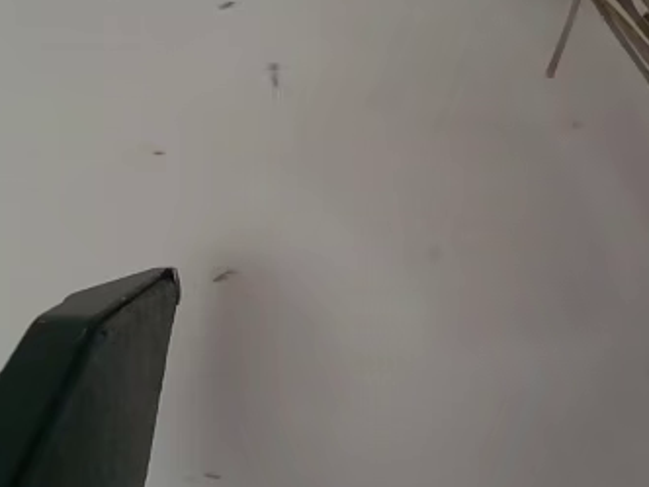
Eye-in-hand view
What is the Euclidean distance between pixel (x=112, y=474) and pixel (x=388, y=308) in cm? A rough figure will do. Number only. 6
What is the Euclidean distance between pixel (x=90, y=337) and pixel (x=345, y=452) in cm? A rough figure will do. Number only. 5
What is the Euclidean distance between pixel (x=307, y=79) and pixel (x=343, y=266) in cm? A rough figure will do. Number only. 3
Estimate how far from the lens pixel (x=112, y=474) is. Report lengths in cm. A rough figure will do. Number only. 8
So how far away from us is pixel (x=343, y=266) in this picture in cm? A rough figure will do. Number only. 13
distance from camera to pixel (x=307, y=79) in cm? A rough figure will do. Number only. 14
